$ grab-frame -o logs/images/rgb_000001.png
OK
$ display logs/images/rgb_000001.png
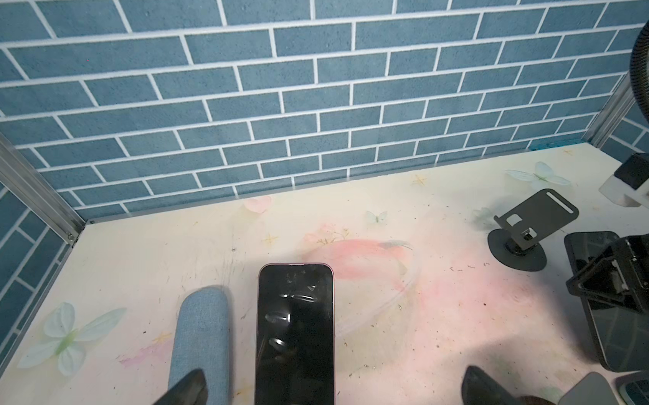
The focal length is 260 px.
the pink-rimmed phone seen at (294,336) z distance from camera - 223 mm
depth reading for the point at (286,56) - 427 mm
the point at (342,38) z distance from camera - 428 mm
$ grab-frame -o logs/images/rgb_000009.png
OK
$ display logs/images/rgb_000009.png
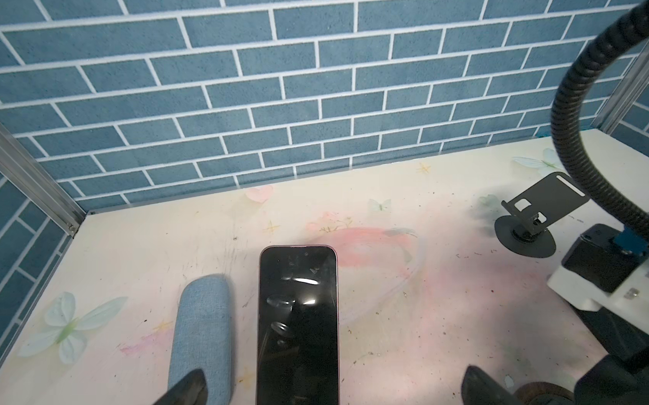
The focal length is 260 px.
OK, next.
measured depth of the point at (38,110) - 413 mm
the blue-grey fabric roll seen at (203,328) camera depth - 289 mm
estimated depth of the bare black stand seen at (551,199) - 345 mm
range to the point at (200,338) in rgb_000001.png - 295 mm
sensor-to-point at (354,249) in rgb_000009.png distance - 396 mm
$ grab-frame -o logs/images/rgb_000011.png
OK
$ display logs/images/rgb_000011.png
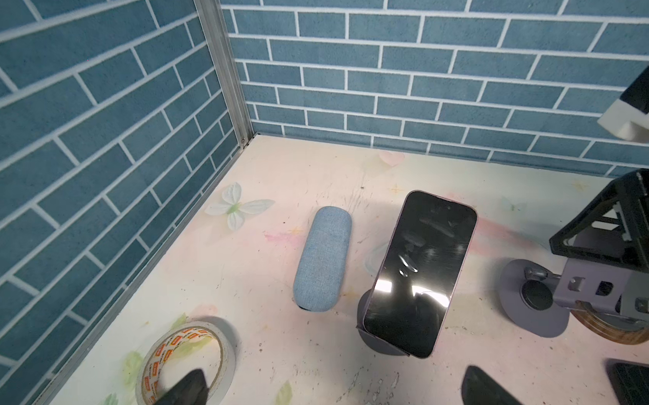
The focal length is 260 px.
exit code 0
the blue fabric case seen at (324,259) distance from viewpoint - 336 mm
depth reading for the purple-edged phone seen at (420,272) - 247 mm
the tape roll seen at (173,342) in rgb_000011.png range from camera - 292 mm
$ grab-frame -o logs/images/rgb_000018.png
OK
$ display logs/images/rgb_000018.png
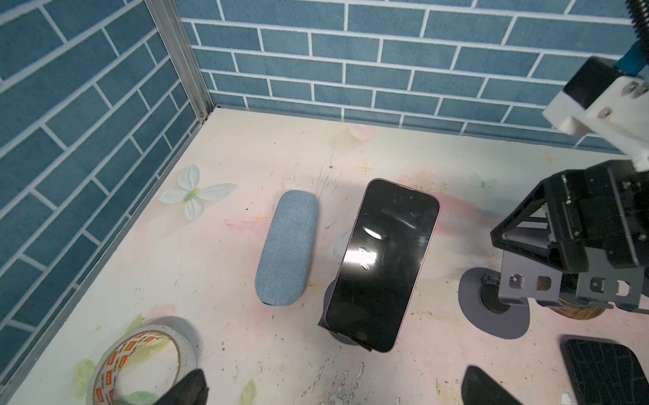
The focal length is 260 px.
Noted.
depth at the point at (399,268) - 235 mm
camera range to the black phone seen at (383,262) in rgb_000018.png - 239 mm
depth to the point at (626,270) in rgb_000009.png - 146 mm
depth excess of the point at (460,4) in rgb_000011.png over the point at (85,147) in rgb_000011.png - 72 mm
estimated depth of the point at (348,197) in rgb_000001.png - 513 mm
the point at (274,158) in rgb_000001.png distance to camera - 530 mm
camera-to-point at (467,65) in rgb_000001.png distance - 492 mm
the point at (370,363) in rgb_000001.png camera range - 293 mm
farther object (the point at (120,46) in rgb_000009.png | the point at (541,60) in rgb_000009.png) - The point at (541,60) in rgb_000009.png
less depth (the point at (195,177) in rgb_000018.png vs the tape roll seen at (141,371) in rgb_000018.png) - The tape roll seen at (141,371) in rgb_000018.png
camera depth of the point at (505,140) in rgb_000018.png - 518 mm
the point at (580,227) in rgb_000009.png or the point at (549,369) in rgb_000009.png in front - The point at (549,369) in rgb_000009.png
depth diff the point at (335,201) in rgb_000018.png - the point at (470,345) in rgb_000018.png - 135 mm
